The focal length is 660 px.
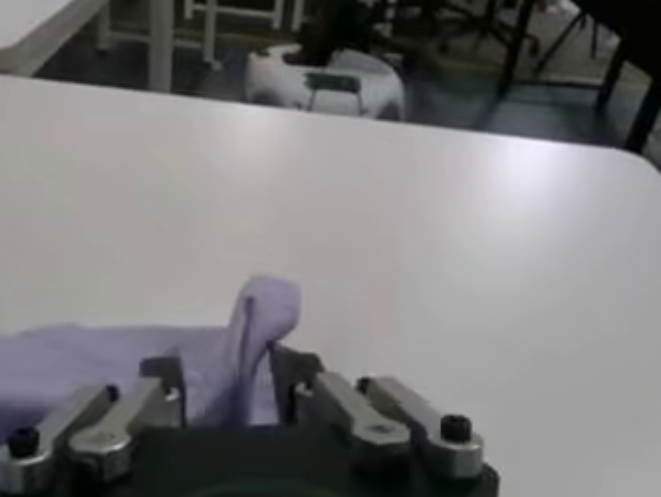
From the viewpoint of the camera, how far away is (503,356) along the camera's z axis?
34.6cm

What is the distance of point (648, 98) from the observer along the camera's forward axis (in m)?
2.037

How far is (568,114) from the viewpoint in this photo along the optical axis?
305.4 centimetres

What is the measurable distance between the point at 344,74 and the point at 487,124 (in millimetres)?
839

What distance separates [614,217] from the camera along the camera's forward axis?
496 mm

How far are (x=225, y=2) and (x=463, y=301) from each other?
3797 mm

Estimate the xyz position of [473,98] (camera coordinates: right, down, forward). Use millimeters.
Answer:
(623, -666, 3069)

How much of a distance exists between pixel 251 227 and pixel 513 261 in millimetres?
163

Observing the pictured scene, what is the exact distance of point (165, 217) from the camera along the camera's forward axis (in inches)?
15.93

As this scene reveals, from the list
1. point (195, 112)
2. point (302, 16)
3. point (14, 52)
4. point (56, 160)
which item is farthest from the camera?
point (302, 16)

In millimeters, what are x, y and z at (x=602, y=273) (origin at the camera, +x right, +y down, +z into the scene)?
(165, 16, 429)

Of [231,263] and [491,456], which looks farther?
[231,263]

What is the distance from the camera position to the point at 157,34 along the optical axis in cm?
172.4

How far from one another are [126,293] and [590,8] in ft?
7.797

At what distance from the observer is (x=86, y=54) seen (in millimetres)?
2914

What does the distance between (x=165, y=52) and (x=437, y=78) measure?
5.835ft

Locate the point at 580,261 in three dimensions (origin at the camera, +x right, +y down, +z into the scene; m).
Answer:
(0.154, 0.009, 0.437)

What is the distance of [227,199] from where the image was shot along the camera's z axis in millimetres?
435

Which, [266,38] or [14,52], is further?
[266,38]

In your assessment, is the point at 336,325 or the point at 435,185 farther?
the point at 435,185

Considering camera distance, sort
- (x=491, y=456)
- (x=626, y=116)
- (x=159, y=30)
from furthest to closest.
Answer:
(x=626, y=116) > (x=159, y=30) > (x=491, y=456)

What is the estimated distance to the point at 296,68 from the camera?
88.88 inches

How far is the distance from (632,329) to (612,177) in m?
0.208
